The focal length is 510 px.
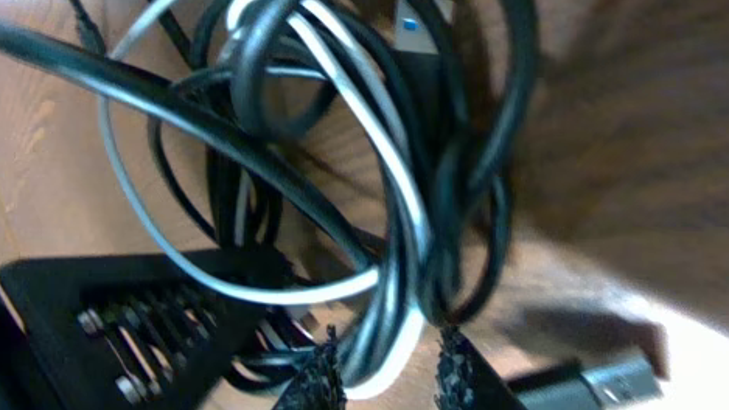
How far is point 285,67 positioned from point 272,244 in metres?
0.071

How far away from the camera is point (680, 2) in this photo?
0.080m

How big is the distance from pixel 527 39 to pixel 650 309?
2.28 inches

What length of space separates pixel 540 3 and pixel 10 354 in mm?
132

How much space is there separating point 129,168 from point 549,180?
264mm

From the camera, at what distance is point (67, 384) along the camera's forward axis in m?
0.112

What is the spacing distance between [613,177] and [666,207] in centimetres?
1.1

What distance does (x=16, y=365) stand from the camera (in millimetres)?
109

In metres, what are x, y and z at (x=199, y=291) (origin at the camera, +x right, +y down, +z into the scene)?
(-0.049, 0.026, 0.152)

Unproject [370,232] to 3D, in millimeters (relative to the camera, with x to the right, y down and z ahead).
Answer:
(2, 8, 154)

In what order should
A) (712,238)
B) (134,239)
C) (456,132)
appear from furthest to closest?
(134,239), (456,132), (712,238)

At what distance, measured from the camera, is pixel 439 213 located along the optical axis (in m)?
0.107

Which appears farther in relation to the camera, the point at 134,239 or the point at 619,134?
the point at 134,239

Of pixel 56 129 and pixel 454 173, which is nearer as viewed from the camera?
pixel 454 173

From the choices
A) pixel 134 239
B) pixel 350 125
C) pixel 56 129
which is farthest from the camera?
pixel 56 129

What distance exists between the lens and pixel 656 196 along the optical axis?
0.299ft

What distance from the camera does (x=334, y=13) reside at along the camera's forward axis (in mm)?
106

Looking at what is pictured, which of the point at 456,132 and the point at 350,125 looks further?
the point at 350,125

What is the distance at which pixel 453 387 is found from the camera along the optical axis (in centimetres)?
7.6

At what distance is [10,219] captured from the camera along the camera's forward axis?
0.760m

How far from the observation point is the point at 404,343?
11.9 centimetres

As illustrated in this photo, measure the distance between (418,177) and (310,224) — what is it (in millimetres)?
77

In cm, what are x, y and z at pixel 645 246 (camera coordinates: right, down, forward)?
(5.4, 0.8, 9.5)
